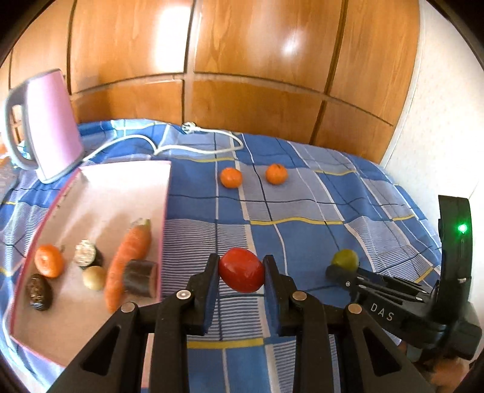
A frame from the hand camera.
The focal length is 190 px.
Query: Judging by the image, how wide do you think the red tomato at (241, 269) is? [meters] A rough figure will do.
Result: 0.03
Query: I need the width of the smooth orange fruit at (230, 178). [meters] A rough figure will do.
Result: 0.04
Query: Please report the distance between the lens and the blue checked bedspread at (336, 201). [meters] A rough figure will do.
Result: 0.32
